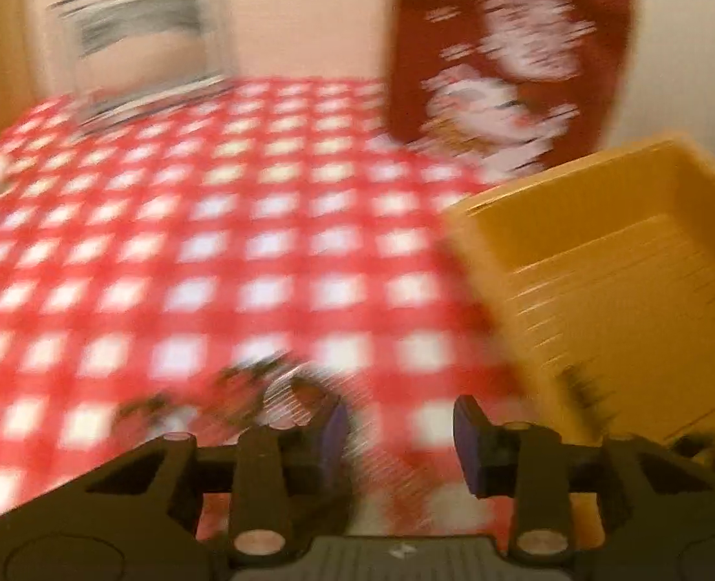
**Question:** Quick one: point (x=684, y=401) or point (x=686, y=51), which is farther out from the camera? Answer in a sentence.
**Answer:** When point (x=686, y=51) and point (x=684, y=401) are compared by camera distance, the farther is point (x=686, y=51).

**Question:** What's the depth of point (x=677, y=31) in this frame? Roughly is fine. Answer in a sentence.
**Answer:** Seen from the camera, point (x=677, y=31) lies at a depth of 0.55m.

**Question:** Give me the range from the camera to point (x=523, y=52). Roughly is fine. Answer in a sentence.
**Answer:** The range from the camera to point (x=523, y=52) is 0.37m.

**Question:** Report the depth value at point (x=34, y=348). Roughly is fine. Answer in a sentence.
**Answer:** From the lens, point (x=34, y=348) is about 0.28m away.

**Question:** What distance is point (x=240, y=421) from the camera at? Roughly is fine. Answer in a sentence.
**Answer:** The z-distance from the camera to point (x=240, y=421) is 0.26m.

